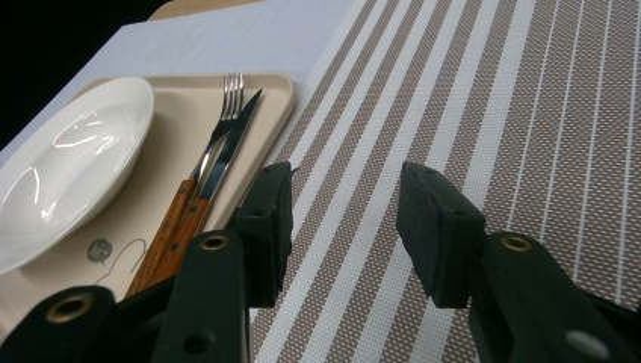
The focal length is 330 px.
| direct distance the point at [59, 276]–the fork at [226, 97] | 19.6cm. |
| the fork at [226, 97] depth estimate | 28.8cm. |
| distance from camera to the point at [59, 276] | 25.8cm. |
